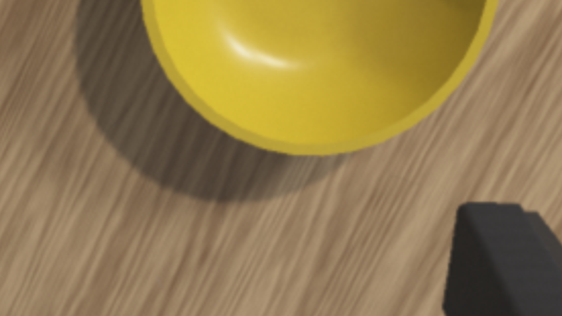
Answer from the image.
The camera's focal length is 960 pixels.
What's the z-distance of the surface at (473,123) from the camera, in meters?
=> Around 0.280 meters.
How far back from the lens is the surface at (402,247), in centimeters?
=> About 28.8 centimeters.
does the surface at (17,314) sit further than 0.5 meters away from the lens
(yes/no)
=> no
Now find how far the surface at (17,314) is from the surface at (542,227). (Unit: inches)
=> Roughly 7.6 inches.
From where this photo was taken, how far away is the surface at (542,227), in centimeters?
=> The camera is 12.0 centimeters from the surface at (542,227).
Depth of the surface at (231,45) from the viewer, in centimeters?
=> About 25.5 centimeters.
